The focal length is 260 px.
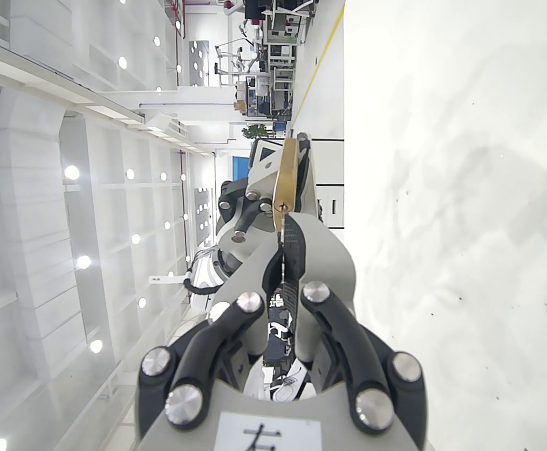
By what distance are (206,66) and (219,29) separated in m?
0.860

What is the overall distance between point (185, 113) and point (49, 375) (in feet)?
15.541

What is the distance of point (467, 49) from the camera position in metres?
0.187

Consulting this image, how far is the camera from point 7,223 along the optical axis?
2.790 m

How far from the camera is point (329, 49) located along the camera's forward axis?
315.3cm

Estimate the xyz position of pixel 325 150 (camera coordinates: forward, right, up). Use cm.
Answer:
(214.4, 44.8, 63.5)

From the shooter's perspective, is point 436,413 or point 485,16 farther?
point 436,413

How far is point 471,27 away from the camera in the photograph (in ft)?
0.592

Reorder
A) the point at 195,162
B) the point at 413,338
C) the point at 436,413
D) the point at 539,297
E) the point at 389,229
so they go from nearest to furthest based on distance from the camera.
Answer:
the point at 539,297, the point at 436,413, the point at 413,338, the point at 389,229, the point at 195,162

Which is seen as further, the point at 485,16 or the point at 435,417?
the point at 435,417

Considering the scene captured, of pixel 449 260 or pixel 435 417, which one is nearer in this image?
pixel 449 260

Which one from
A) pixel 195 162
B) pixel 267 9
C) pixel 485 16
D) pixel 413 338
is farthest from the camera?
pixel 195 162

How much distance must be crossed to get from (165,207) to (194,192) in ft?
2.895

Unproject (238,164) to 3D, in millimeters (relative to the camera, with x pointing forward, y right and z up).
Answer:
(1997, -250, 482)

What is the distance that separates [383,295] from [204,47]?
7.242 meters

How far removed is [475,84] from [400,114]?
0.110 metres

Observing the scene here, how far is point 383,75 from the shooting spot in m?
0.322

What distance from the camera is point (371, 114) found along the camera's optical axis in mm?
365

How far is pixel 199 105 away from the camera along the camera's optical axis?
4.953 meters

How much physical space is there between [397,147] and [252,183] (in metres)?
0.210

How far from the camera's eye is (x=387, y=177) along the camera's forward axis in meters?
0.330

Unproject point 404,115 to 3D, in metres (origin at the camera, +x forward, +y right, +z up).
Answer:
(0.283, 0.146, 0.122)

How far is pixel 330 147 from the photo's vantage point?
2127 millimetres
